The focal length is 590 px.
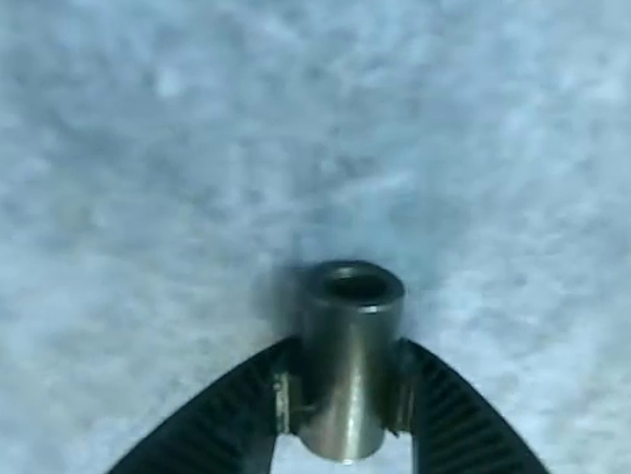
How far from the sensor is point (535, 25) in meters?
0.091

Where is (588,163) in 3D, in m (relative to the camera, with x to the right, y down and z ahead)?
(0.047, -0.013, 0.100)

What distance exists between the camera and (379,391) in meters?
0.107

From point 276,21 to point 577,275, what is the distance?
0.070 metres

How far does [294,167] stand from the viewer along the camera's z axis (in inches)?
4.05

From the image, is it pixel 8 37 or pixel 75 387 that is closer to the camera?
pixel 8 37

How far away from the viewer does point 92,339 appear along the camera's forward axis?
0.120 meters

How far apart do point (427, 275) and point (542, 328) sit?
1.03 inches

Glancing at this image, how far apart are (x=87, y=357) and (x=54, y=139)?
0.045 metres

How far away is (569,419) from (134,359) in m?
0.091

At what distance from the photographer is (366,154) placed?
0.101m

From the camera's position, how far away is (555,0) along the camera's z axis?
90mm

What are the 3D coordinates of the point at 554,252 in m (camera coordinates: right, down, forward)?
(0.044, 0.003, 0.107)

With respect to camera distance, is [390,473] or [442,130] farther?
[390,473]

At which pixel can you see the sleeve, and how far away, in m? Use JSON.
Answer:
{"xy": [353, 315], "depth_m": 0.098}

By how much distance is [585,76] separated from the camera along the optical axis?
0.094 meters

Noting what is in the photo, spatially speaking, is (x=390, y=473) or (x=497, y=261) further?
(x=390, y=473)

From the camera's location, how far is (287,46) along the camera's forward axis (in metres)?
0.095
